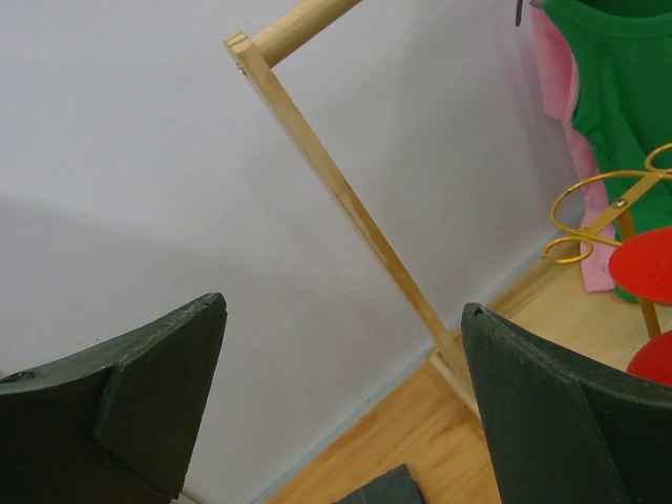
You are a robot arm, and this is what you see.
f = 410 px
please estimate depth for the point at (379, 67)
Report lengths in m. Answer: Its depth is about 0.606 m.
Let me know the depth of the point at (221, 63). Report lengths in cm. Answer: Approximately 53.4 cm.
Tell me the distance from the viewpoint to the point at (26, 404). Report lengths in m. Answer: About 0.058 m.
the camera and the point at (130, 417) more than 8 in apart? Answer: no
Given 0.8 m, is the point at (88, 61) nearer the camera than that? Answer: yes
